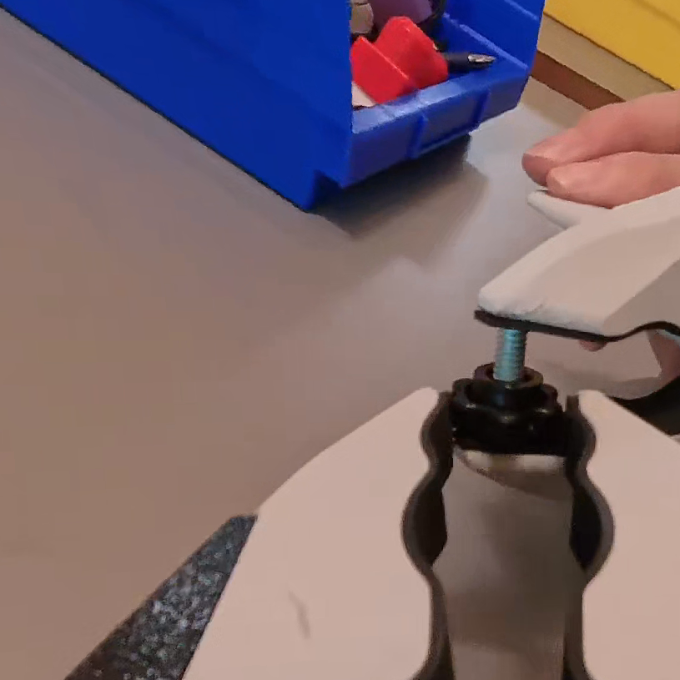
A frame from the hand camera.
How far from the small screw at (511, 354) is the spot at pixel (156, 12)?
[A] 147mm
[B] 278mm
B
How far off is the spot at pixel (22, 393) from whoever took this picture?
[A] 240mm
[B] 113mm
A
If I'm looking through this camera, how far away is the small screw at (511, 354)?
[A] 210mm
[B] 125mm
[C] 355mm
[D] 74mm
B
Report the point-to-point distance between the spot at pixel (22, 393) and the spot at pixel (629, 192).
[A] 500mm
[B] 191mm
[C] 309mm
[D] 118mm
B
Please report the distance between the lens and the spot at pixel (265, 325).
[A] 528mm
[B] 965mm
[C] 289mm
[D] 158mm
C
Tell me the distance from the viewpoint to the spot at pixel (360, 598).
[A] 145mm
[B] 42mm
[C] 269mm
[D] 78mm
D
How far into the scene is the spot at pixel (582, 85), counting from the camera?
[A] 597mm
[B] 288mm
A
